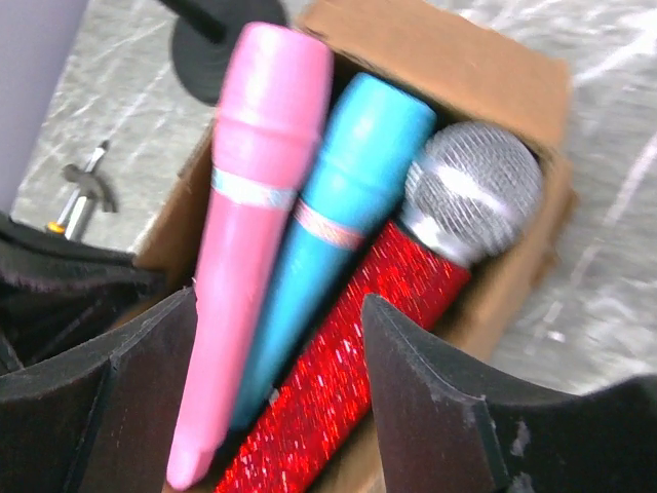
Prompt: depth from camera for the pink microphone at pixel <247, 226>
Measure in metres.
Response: 0.188 metres.

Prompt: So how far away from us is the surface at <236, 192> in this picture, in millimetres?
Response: 184 millimetres.

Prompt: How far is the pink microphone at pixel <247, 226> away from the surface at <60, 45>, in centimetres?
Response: 41.0 centimetres.

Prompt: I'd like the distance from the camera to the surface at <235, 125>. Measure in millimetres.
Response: 176 millimetres.

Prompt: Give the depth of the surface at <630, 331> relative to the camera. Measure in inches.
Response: 11.4 inches.

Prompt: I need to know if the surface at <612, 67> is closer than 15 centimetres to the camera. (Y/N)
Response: N.

